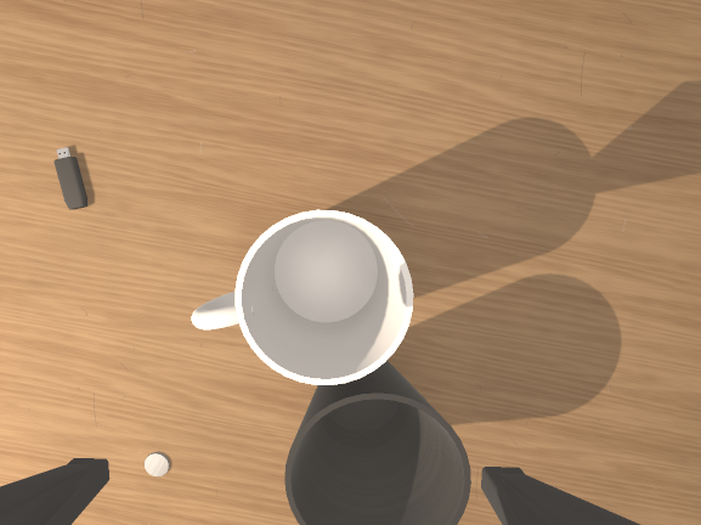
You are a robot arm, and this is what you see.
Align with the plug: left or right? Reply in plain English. The side of the gripper that the plug is on is the left.
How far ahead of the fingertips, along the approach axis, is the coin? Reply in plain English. To be level with the coin, the gripper must still advance 163 millimetres.
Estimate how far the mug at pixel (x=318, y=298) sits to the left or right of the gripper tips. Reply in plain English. The side offset from the fingertips to the mug at pixel (x=318, y=298) works out to 4 millimetres to the right.
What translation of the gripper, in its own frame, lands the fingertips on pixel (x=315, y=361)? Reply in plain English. Getting the fingertips onto pixel (x=315, y=361) requires moving 4 millimetres to the right, 1 millimetre up and 83 millimetres forward.
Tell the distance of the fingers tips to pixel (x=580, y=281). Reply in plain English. The separation between the fingertips and pixel (x=580, y=281) measures 249 millimetres.
